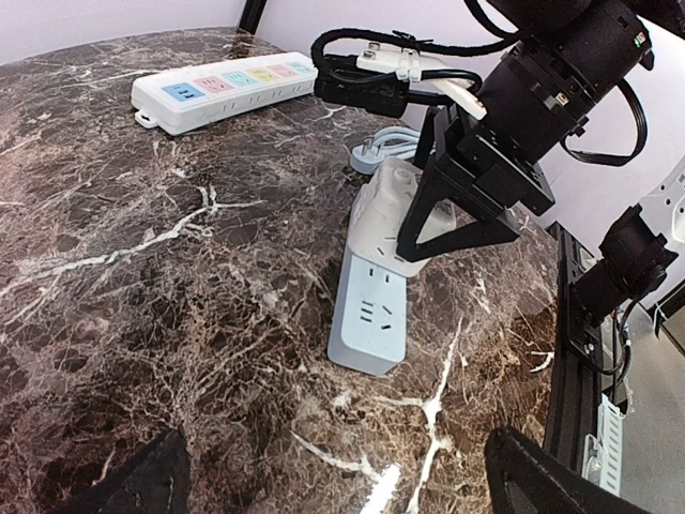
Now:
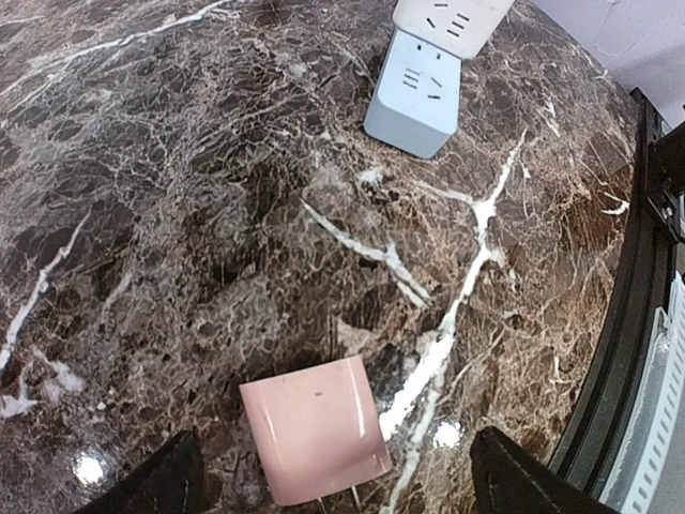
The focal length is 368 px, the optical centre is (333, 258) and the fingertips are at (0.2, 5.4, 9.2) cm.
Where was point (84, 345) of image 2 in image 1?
out of view
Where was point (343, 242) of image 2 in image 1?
[327, 461]
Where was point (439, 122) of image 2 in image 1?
[391, 352]
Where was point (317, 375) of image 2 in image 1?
out of view
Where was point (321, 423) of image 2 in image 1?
out of view
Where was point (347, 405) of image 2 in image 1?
out of view
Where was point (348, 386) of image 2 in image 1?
out of view
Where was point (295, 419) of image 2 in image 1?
out of view
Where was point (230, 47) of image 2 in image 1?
[209, 275]
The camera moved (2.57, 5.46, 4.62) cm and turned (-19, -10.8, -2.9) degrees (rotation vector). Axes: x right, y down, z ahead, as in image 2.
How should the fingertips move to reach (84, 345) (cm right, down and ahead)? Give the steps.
Same point in image 1: out of view, so can't triangulate
Depth ≈ 11.6 cm
Right of the camera ≈ -9.6 cm
Down from the camera ≈ 3.3 cm
From the fingertips = (right, down, depth) − fingertips = (-9.6, 3.3, 11.6) − (0.2, 5.4, 9.2) = (-9.8, -2.1, 2.4) cm
Between the fingers? no
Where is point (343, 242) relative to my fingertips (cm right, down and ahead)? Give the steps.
Same point in image 1: (327, 461)
Lens distortion: too large to triangulate
Depth ≈ 16.0 cm
Right of the camera = (x − centre x) × depth ÷ focal length = (343 − 333) × 16.0 ÷ 368 = 0.4 cm
Down from the camera = (y − centre y) × depth ÷ focal length = (242 − 258) × 16.0 ÷ 368 = -0.7 cm
From the fingertips = (right, down, depth) − fingertips = (0.4, -0.7, 16.0) − (0.2, 5.4, 9.2) = (0.2, -6.1, 6.8) cm
Between the fingers? no
